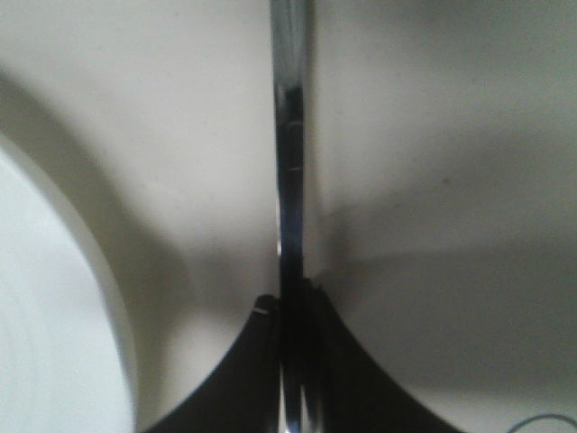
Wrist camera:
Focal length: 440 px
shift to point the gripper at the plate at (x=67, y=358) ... left 7 cm, then down 2 cm
